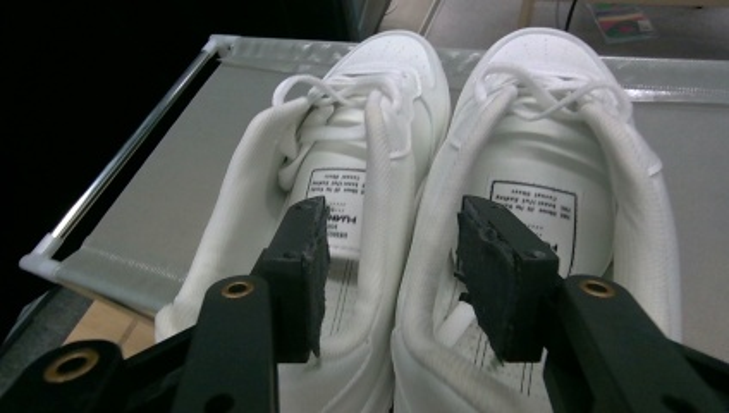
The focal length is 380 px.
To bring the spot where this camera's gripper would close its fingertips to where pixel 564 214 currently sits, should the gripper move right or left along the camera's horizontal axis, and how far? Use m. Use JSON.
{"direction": "right", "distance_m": 0.071}

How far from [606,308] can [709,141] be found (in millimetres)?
261

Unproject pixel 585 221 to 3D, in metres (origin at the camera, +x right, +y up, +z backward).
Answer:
(0.086, -0.006, -0.144)

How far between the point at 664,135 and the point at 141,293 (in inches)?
14.12

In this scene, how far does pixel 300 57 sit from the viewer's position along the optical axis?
1.117 feet

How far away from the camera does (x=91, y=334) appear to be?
0.45 meters

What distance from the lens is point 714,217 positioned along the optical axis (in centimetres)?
21.6

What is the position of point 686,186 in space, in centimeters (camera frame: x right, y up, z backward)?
(19.9, 1.2, -22.9)

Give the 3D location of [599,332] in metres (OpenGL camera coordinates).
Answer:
(0.038, -0.021, -0.060)

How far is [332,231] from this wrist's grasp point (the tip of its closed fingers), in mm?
63

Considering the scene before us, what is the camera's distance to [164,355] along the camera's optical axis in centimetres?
6.3

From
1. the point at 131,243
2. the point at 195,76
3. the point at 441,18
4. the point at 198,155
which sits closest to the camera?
the point at 131,243

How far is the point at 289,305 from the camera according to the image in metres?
0.08

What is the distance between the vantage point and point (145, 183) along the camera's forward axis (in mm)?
294

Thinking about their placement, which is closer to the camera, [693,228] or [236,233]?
[236,233]

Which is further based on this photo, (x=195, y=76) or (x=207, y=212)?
(x=195, y=76)

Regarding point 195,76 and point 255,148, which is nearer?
point 255,148

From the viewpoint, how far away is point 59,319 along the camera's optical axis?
1249 millimetres

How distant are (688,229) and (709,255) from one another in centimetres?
1.7

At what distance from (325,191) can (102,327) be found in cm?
43.2

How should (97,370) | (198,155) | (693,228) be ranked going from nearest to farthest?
(97,370) < (693,228) < (198,155)

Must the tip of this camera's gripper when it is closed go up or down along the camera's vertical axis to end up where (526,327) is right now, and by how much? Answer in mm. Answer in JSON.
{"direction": "down", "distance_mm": 18}

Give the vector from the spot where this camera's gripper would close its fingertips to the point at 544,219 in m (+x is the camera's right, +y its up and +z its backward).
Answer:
(0.063, 0.001, -0.036)

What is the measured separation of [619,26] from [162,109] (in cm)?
157.9

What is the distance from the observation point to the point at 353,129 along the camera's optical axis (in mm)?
185

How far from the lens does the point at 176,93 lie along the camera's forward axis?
346mm

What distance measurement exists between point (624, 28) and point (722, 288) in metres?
1.50
